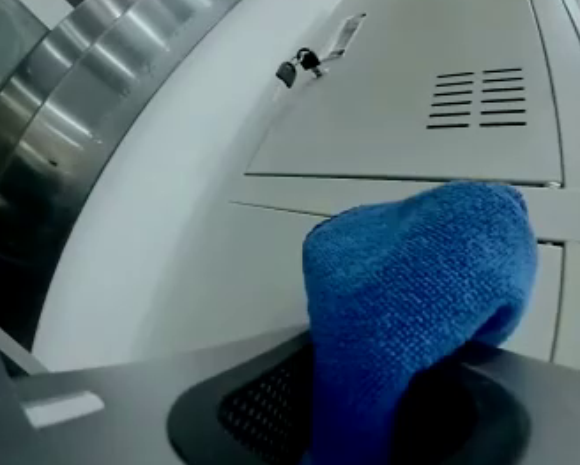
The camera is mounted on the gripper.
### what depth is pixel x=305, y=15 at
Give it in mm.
Somewhere near 363 millimetres.

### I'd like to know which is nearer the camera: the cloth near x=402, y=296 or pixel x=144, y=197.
It's the cloth near x=402, y=296.

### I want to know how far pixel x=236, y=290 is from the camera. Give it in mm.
207 millimetres.

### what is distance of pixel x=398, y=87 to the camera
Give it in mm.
That's 188 millimetres.

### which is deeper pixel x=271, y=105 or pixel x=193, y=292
Pixel x=271, y=105 lies farther out.

